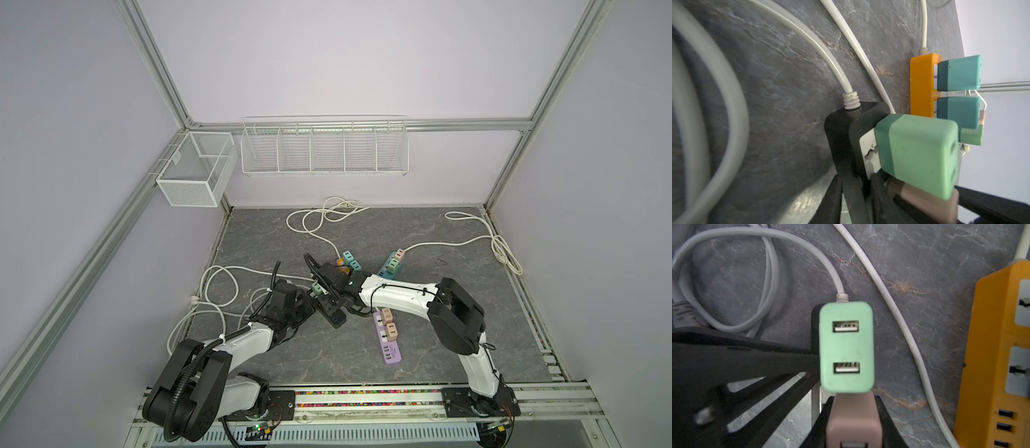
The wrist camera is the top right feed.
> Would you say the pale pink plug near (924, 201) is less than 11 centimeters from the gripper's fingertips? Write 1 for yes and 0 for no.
1
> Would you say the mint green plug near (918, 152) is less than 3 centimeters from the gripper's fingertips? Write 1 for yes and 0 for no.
0
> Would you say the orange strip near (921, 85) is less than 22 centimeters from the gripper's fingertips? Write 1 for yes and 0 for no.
1
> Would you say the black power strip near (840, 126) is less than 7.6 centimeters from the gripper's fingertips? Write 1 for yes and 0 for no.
1
